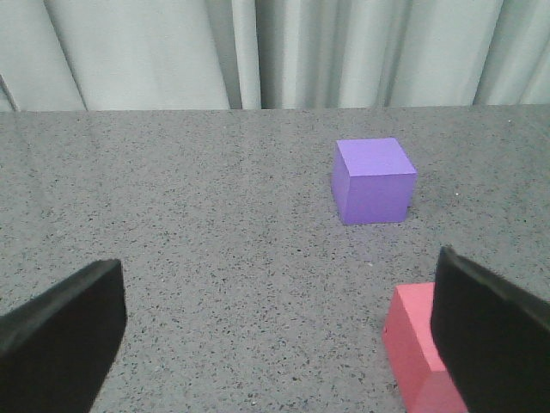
Does the purple foam cube at x=373, y=172 have a width larger than 0.06m? Yes.
Compare the depth of the purple foam cube at x=373, y=172 and the pink foam cube at x=428, y=391. Which is farther? The purple foam cube.
